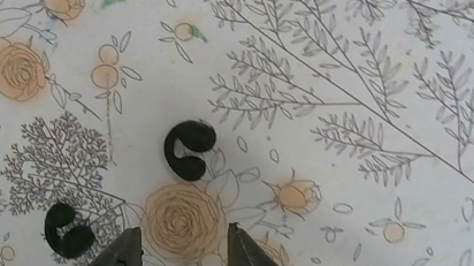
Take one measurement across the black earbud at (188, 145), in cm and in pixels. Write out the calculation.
Actual size ≈ 2.7 cm
Edges: (178, 175), (198, 120)
Apparent size = √((198 − 178)² + (175 − 120)²) = 59 px
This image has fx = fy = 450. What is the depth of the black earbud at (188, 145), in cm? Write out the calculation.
Depth = focal length × actual size / apparent size = 450 × 2.7 / 59 = 20.6 cm
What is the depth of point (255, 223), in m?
0.213
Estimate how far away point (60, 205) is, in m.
0.216
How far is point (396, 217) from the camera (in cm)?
20.5
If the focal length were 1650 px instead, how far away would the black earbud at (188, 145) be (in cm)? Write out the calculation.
Depth = focal length × actual size / apparent size = 1650 × 2.7 / 59 = 75.5 cm
